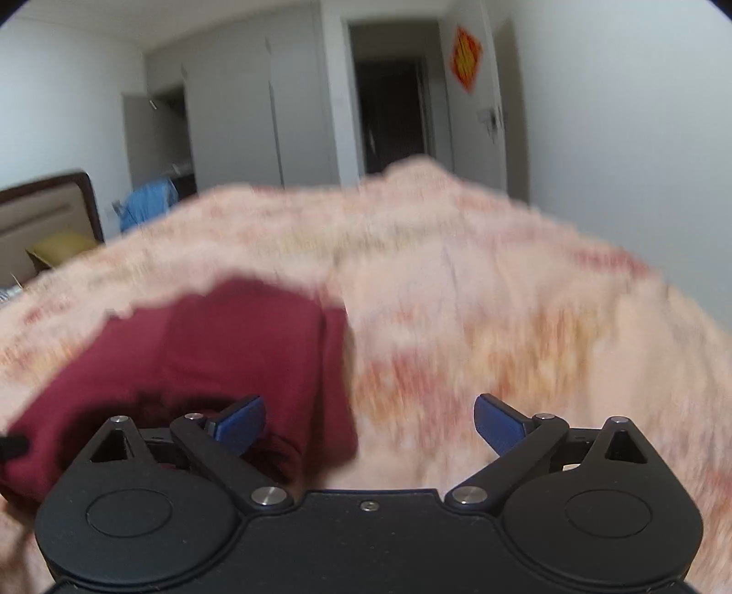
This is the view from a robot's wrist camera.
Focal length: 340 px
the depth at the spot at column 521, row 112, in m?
About 2.036 m

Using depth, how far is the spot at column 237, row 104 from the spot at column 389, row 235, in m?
About 2.766 m

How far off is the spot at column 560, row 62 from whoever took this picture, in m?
About 1.383 m

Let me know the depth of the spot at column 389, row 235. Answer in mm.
About 534 mm

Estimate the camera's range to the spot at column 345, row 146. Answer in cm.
About 260.8 cm

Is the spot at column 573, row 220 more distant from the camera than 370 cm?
No

